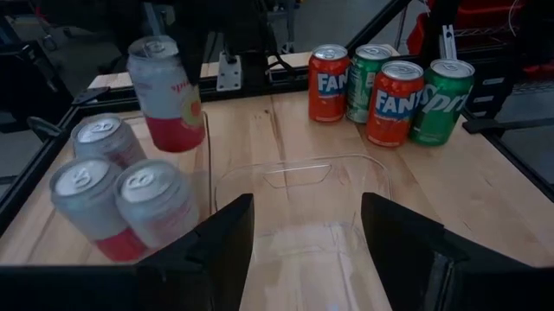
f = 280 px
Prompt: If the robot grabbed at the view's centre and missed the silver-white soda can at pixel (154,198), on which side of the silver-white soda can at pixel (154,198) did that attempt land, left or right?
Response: right

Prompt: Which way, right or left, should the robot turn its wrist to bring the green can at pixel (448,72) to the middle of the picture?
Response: right

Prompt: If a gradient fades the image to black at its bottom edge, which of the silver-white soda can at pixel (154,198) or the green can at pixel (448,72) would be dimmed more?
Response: the silver-white soda can

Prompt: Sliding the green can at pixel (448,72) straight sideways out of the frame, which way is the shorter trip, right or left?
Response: right

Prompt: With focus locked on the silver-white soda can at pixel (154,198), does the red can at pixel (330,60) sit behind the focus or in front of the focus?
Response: behind the focus

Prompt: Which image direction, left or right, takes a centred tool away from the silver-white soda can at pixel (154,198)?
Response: right

